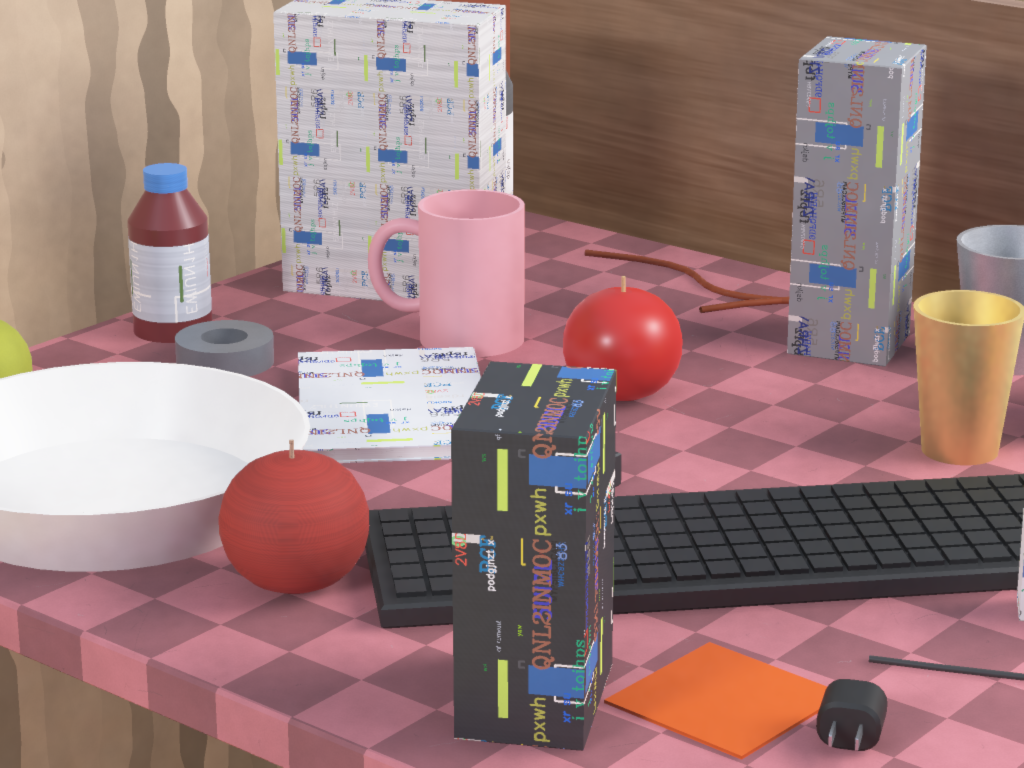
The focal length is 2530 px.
When the tile at x=722, y=699 and the box at x=380, y=129 are compared by distance to the camera, the closer is the tile.
Of the two, the surface at x=699, y=649 and the surface at x=416, y=145, the one nearest the camera is the surface at x=699, y=649.
The distance between the camera and the surface at x=440, y=706 comes out to 1.3 m.
The photo places the surface at x=939, y=730 at a depth of 1.2 m.
Measured in 3D, the distance from the box at x=380, y=129 to the tile at x=722, y=699 is 0.7 m.
The direct distance between the surface at x=416, y=145 and the surface at x=620, y=630 works out to 0.6 m.
The z-distance from the camera to the surface at x=396, y=575 is 1.4 m.
Depth-wise, of the surface at x=620, y=630 and the surface at x=423, y=275, the nearer is the surface at x=620, y=630.
